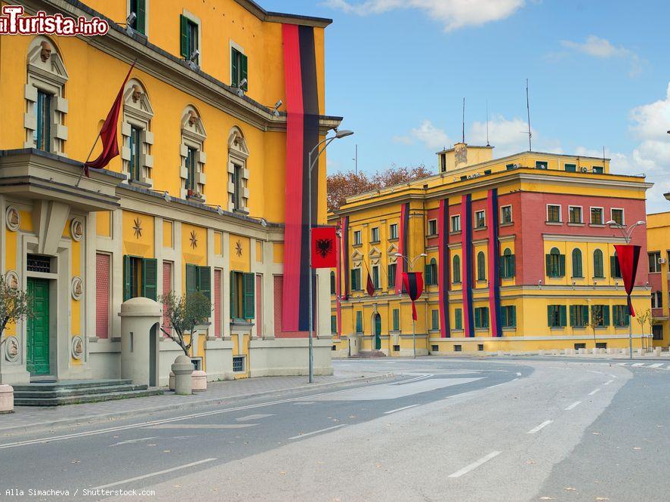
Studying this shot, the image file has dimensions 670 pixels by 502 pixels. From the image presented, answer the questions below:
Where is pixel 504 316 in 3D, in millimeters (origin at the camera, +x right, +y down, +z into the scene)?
(12963, 5013, 70559)

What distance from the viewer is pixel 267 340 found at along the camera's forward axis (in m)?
36.4

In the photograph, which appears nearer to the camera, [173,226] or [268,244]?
[173,226]

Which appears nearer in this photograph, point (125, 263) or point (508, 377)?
point (125, 263)

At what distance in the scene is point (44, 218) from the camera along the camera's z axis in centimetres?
2323

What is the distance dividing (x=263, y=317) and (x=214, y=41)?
35.2 ft

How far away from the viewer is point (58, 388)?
21.7 meters

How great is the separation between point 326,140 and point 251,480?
2690 centimetres

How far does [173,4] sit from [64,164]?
33.5 ft

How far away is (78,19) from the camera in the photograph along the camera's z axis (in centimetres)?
2492

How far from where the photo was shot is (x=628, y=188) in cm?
7273

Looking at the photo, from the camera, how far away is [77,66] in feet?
82.8

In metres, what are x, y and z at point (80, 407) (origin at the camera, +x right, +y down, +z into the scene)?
(-5.83, 3.58, 21.13)

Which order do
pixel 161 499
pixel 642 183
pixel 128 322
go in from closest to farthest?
pixel 161 499 → pixel 128 322 → pixel 642 183

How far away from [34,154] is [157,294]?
8366 mm

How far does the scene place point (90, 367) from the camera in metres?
25.3

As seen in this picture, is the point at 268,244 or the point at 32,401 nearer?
the point at 32,401

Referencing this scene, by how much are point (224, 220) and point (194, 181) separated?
216cm

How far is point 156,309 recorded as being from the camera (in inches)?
1045

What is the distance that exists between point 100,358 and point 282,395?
530 centimetres

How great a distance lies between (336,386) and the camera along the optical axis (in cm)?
3084

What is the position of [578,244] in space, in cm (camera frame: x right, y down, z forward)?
(1871, -46, 7096)

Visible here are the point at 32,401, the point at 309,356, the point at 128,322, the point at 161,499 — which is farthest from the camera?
the point at 309,356
